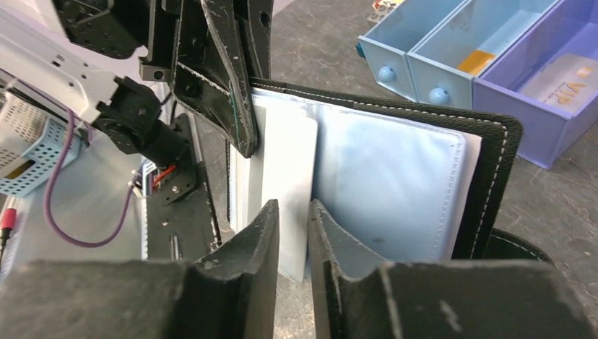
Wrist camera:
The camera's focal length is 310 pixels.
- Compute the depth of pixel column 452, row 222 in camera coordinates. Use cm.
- It's 10.8 cm away.
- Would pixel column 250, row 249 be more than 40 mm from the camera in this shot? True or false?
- true
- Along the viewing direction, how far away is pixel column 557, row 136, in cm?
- About 23.5 cm.
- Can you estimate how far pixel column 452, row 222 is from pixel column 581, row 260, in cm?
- My estimate is 20.6 cm.
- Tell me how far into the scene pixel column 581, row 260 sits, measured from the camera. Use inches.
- 9.1 in or so.
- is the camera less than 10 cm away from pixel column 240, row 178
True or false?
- false
